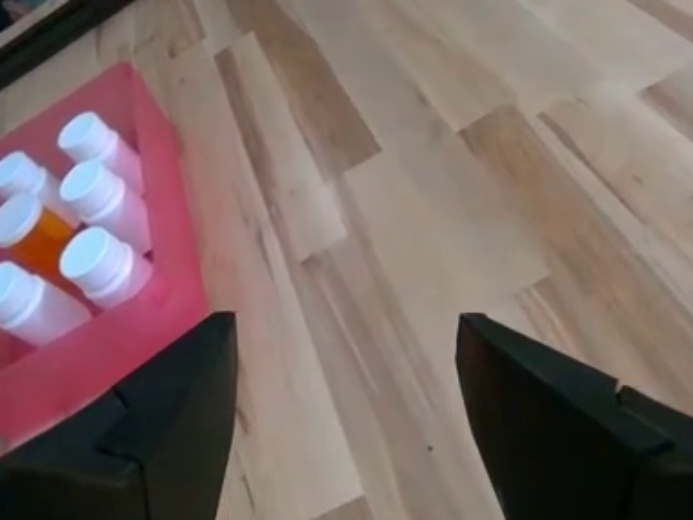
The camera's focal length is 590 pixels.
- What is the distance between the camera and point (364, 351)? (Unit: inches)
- ~13in.
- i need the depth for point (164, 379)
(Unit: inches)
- ~3in.
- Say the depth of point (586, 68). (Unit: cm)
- ~36cm.
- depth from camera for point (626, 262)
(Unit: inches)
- ~11in.
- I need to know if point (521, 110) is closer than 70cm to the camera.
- Yes.
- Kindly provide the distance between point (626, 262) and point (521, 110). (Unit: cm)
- ~12cm.
